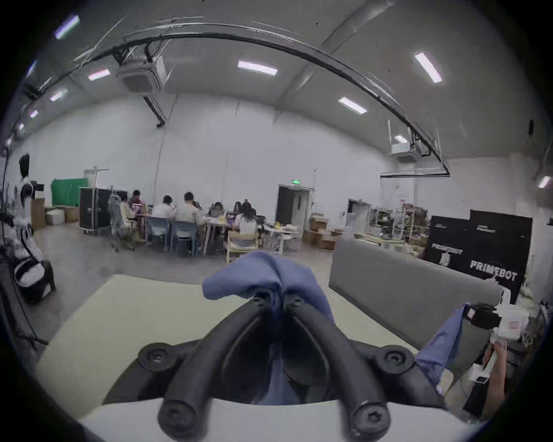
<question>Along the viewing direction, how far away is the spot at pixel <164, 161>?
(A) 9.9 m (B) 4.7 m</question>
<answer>(B)</answer>
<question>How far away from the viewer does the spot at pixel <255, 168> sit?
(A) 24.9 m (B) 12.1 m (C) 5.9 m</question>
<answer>(C)</answer>
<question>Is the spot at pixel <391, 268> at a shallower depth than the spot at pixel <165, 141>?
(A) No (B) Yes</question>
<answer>(B)</answer>
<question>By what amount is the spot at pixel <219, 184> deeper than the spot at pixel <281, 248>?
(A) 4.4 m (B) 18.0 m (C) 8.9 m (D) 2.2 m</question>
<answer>(D)</answer>
